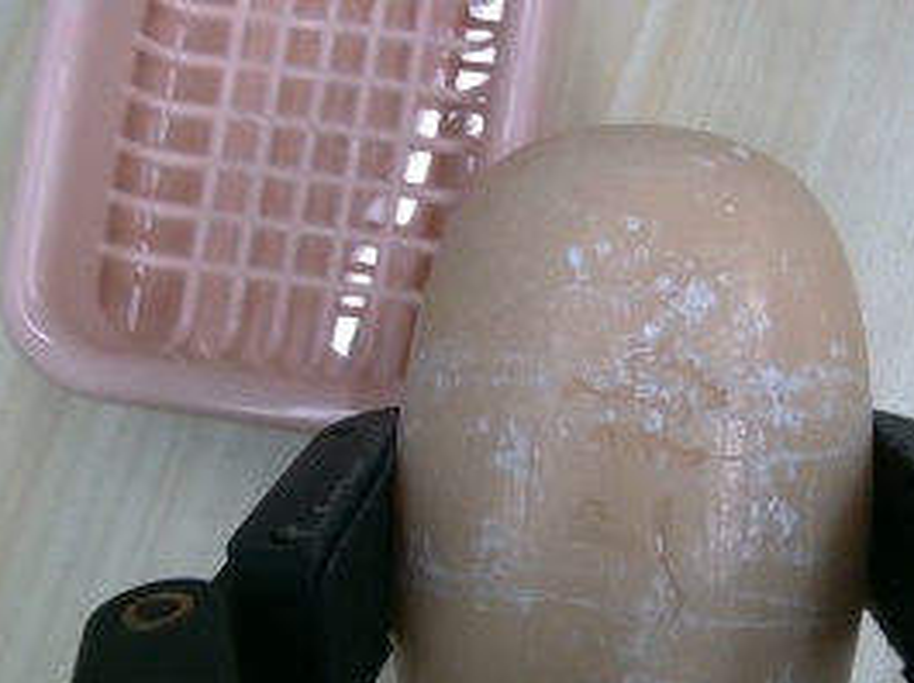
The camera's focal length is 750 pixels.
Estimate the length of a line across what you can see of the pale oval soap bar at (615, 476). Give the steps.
Physical size ≈ 5.1 cm
Endpoints: (397, 471), (866, 483)
Size in pixels = sqrt((866 - 397)^2 + (483 - 471)^2) = 469 px
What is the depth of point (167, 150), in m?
0.142
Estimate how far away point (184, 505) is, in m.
0.154
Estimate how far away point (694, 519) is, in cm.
7.3
